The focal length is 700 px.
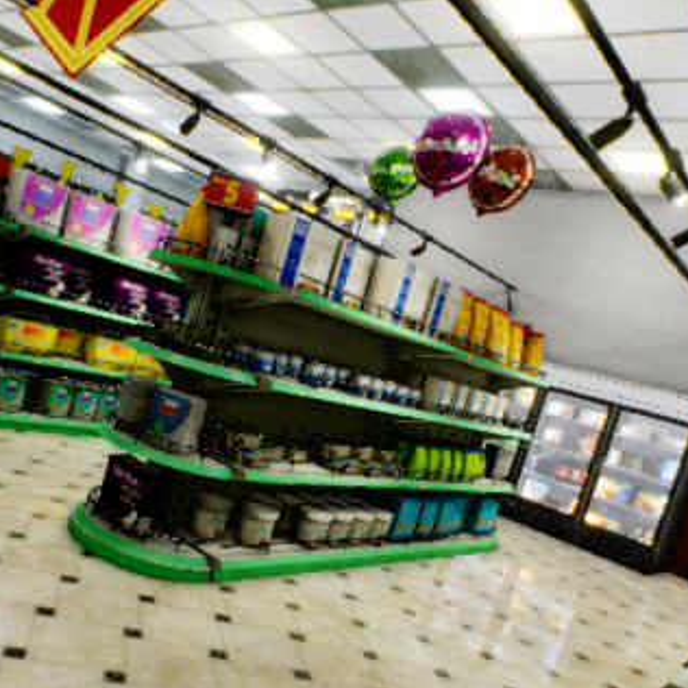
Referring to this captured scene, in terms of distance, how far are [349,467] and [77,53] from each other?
3869 mm

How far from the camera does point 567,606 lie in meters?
6.26

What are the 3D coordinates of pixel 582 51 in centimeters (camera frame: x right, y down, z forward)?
(223, -273, 716)

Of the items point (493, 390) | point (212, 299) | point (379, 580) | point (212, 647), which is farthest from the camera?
point (493, 390)

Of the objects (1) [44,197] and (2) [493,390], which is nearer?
(1) [44,197]

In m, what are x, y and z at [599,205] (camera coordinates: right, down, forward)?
(3.81, -2.00, 11.13)

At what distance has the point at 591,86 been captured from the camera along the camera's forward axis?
781cm

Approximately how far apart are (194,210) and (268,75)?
243 inches

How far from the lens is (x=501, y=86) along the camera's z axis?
8.39 m

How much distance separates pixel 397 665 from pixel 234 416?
202 centimetres

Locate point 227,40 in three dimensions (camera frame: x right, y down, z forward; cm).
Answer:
(-152, -379, 922)

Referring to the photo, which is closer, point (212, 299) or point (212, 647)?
point (212, 647)

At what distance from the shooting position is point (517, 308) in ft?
38.0

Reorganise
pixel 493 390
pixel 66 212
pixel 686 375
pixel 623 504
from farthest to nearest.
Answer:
pixel 686 375
pixel 623 504
pixel 493 390
pixel 66 212

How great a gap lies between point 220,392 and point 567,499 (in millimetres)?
7086

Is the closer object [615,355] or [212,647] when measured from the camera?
[212,647]

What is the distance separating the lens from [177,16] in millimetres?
8903

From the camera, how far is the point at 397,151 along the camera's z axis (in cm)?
660

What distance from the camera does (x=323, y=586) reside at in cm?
481

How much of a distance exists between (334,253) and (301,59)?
5.25 m

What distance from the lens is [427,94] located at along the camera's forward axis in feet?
30.2

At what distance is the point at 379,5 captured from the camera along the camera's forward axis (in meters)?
7.32

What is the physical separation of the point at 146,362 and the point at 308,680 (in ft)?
16.6
